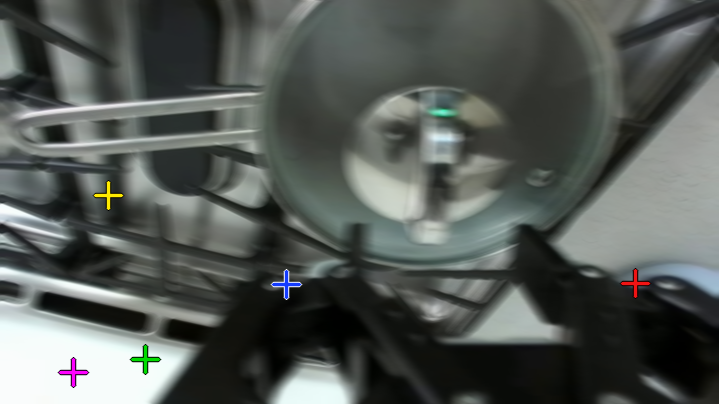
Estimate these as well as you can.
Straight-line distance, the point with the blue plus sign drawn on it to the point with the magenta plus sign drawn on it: 0.52 metres.
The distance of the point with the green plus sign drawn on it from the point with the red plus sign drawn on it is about 0.59 metres.
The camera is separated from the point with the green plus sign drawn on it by 0.51 metres.
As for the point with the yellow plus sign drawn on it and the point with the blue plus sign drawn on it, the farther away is the point with the yellow plus sign drawn on it.
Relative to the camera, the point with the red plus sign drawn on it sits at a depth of 0.47 metres.
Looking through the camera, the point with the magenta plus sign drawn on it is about 0.49 metres away.
